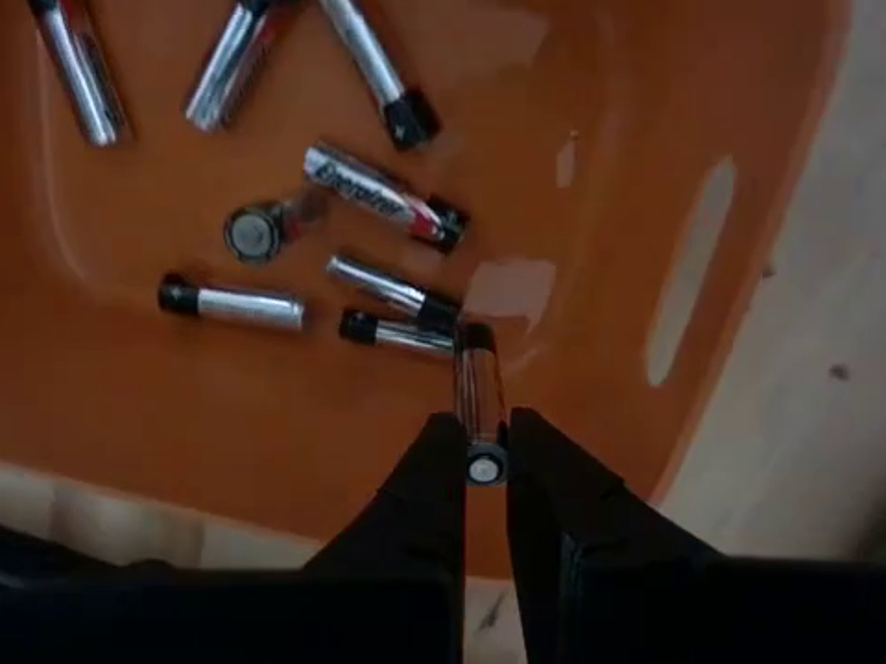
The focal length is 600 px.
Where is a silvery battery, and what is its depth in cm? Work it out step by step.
Pixel: (270, 310)
Edge pixels: (158, 291), (304, 316)
Span in the image = √((304 − 158)² + (316 − 291)²) = 148 px
True span ≈ 4.8 cm
Depth = focal length × true span ÷ span in the image = 600 × 4.8 ÷ 148 = 19.5 cm
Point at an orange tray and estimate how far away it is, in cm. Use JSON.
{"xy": [4, 351], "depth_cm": 16.9}
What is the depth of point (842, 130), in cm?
15.9
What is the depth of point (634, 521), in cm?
6.5
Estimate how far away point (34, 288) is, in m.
0.189
